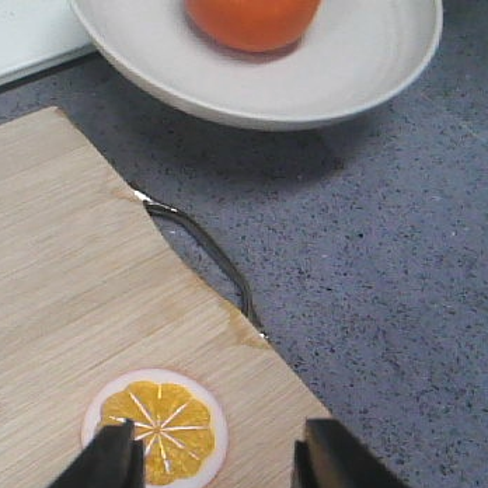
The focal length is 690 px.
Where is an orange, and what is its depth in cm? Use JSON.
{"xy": [239, 24], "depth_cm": 38.9}
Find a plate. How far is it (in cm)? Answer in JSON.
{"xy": [363, 49], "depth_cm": 41.8}
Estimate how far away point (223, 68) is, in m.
0.41
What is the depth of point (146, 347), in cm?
30.1
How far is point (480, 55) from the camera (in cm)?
48.2
